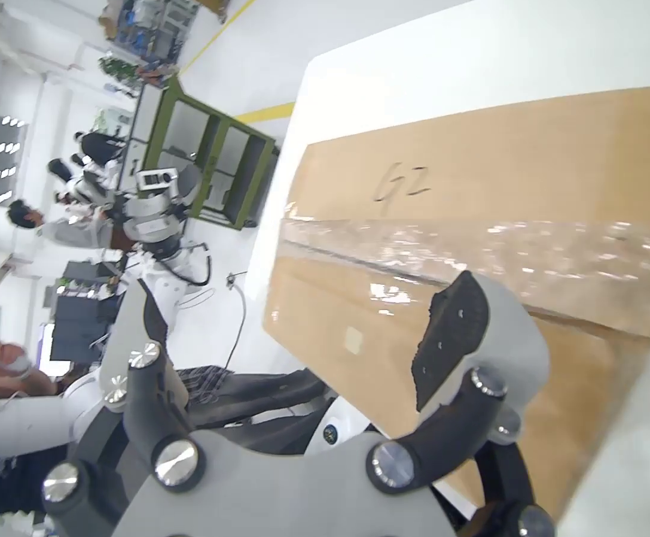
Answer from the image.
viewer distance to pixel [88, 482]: 0.056 metres.
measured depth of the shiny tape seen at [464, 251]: 0.186 metres.
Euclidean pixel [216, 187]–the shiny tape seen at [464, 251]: 2.084 metres.
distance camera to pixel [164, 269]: 0.441 metres.
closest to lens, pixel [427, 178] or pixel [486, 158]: Pixel [486, 158].
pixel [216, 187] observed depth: 1.988 metres.
